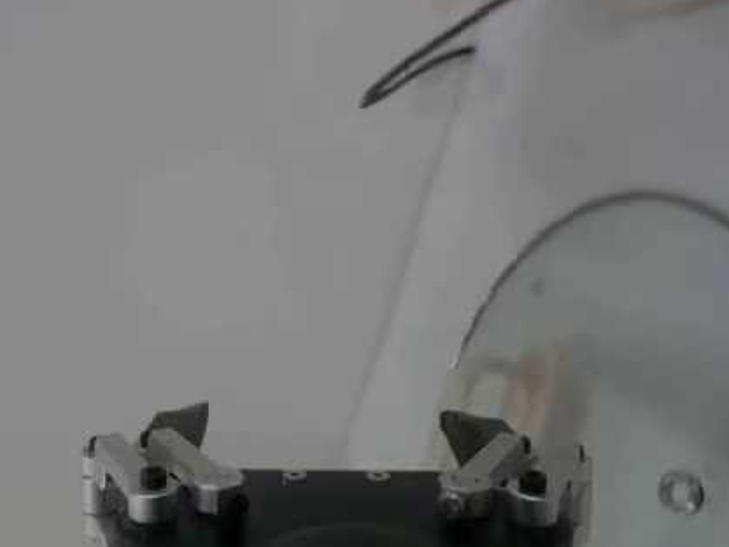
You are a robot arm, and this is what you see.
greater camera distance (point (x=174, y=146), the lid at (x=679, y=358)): point (x=174, y=146)
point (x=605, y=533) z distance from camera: 11 inches
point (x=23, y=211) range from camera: 21 inches
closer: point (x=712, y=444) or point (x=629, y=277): point (x=712, y=444)
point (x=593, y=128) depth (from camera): 15 inches
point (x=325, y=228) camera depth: 24 inches
